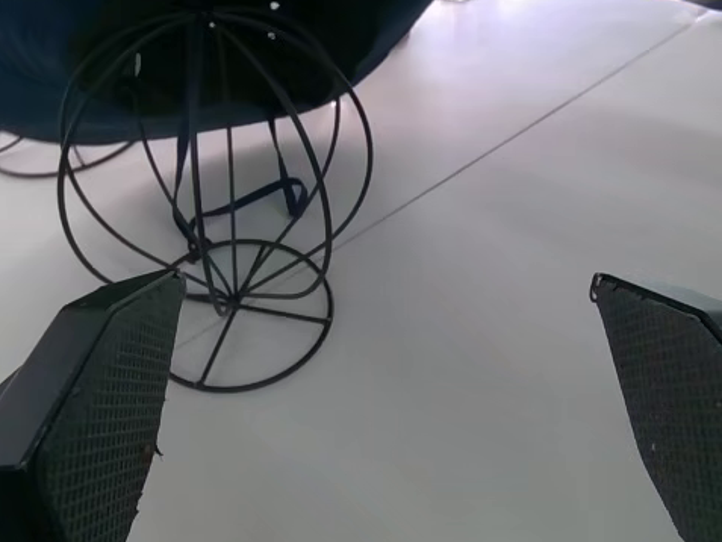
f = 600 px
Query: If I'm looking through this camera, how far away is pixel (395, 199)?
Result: 0.455 meters
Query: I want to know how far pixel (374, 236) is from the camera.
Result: 0.426 meters
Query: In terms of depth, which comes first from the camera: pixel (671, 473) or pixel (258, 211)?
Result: pixel (671, 473)
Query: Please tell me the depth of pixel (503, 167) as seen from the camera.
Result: 0.482 meters
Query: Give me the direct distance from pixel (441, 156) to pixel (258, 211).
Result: 0.160 meters
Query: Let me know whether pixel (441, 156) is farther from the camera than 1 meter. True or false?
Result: false
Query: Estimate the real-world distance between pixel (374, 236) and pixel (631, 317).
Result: 0.338 meters
